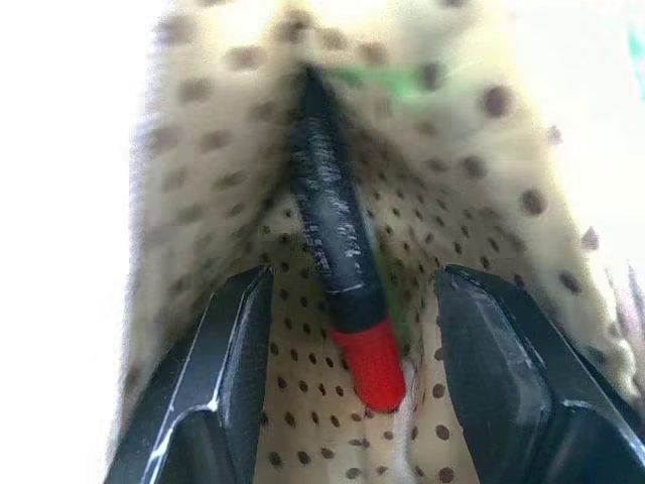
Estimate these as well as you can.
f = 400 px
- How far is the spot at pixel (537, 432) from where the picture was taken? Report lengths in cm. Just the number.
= 6
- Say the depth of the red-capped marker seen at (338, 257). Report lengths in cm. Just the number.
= 10
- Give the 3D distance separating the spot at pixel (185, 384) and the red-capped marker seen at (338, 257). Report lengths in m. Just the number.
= 0.05
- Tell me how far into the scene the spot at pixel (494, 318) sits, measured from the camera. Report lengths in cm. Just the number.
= 7
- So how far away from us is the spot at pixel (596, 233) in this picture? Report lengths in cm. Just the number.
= 6
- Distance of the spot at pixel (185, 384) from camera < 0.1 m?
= yes
